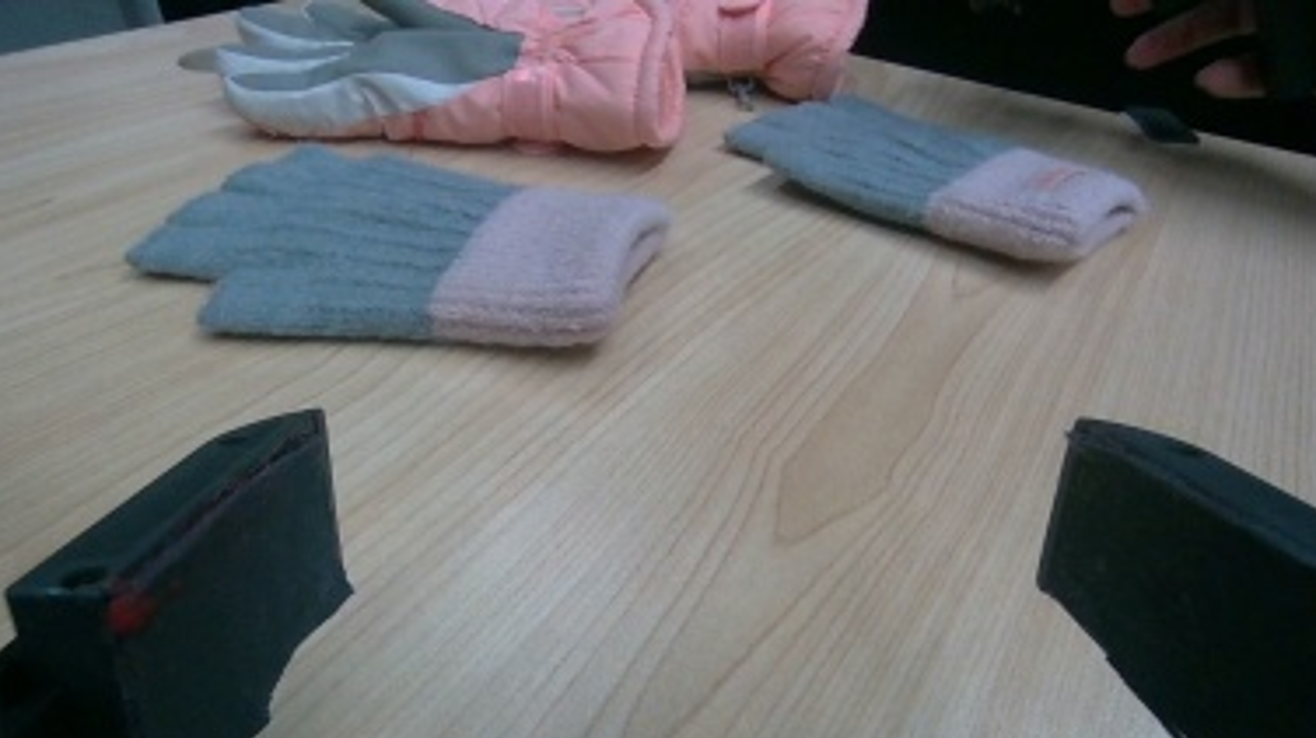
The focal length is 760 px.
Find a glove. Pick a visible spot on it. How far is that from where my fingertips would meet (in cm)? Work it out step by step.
Where the fingertips would meet: pixel (684, 470), depth ≈ 11.4 cm
Glove: pixel (946, 183), depth ≈ 27.8 cm
Forward = object depth - fingertip depth = 27.8 - 11.4 = 16.4 cm
Right of the fingertips ≈ 11.0 cm
Down from the fingertips ≈ -9.5 cm
Straight-line distance = √(forward² + right² + down²) = √(16.4² + 11.0² + (-9.5)²) = 21.9 cm
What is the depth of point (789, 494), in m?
0.18
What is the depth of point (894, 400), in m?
0.20
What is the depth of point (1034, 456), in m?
0.19
